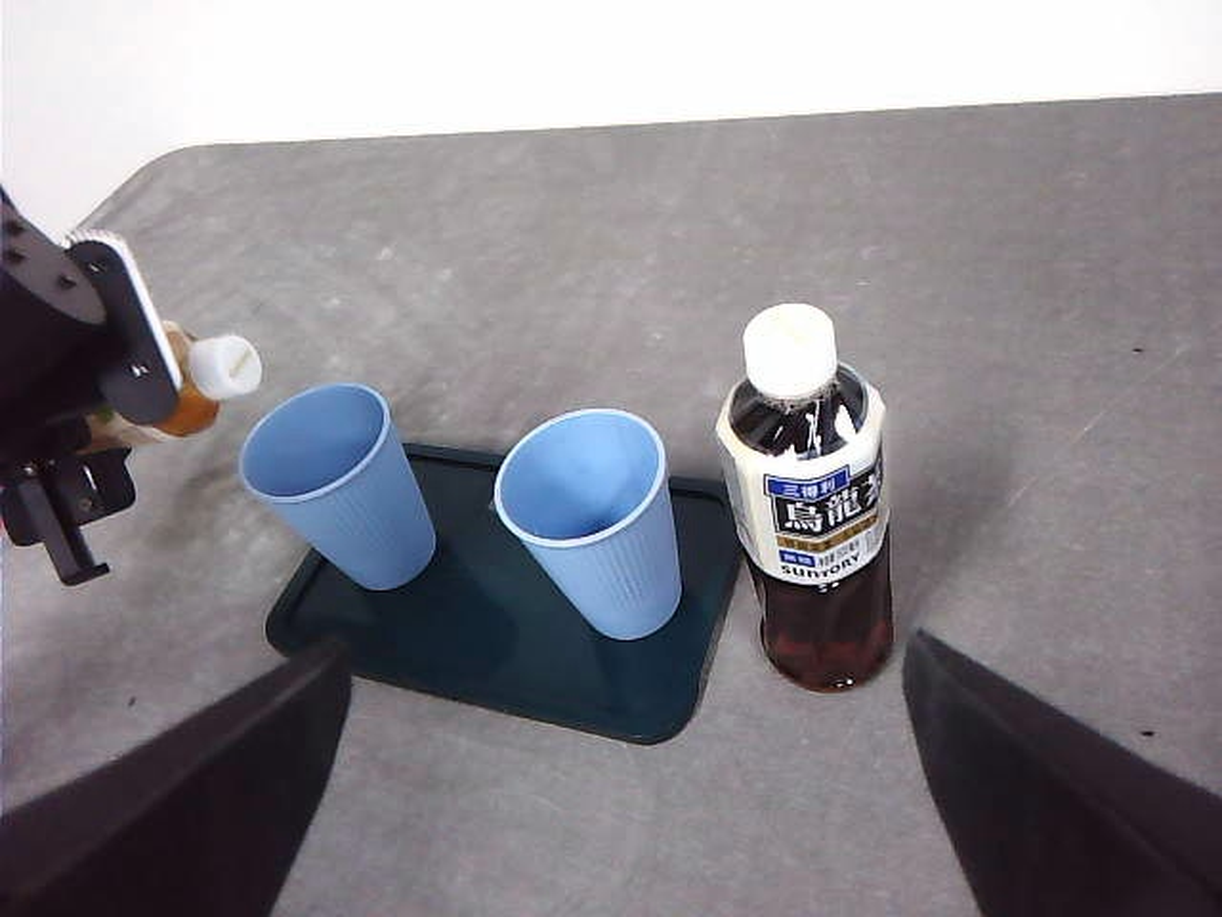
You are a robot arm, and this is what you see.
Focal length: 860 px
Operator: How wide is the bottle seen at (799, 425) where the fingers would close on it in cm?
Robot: 5.7
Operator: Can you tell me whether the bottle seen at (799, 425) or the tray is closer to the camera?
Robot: bottle
